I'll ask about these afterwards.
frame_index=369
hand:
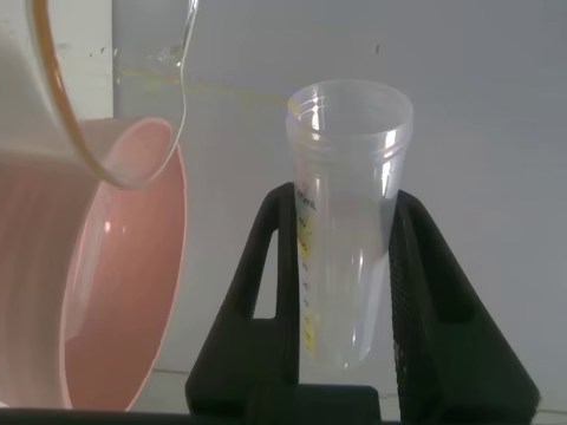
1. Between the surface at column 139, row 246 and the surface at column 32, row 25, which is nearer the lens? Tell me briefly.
Should be the surface at column 32, row 25.
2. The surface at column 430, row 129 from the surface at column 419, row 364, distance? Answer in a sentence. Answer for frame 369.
It's about 26.0 centimeters.
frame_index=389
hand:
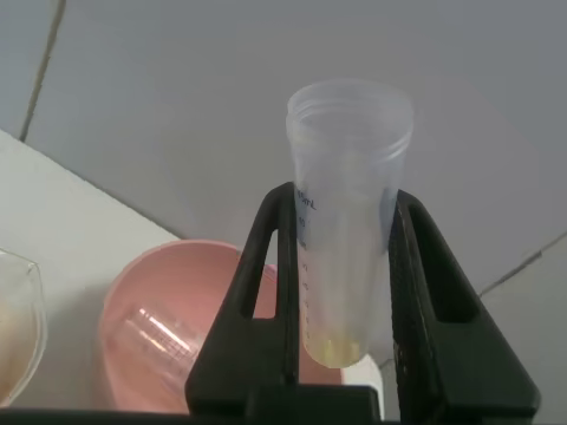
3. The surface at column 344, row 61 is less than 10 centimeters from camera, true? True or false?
false
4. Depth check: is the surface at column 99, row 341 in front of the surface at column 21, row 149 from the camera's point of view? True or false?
true
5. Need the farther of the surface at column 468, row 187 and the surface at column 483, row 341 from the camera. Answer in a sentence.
The surface at column 468, row 187 lies farther out.
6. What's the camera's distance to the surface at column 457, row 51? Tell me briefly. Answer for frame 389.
23.9 centimeters, roughly.
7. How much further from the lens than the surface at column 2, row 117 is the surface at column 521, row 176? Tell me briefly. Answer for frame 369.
12.0 centimeters more distance.
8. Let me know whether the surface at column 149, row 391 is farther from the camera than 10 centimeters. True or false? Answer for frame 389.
true
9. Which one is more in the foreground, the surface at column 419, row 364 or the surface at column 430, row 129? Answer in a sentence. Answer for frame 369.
The surface at column 419, row 364 is closer.
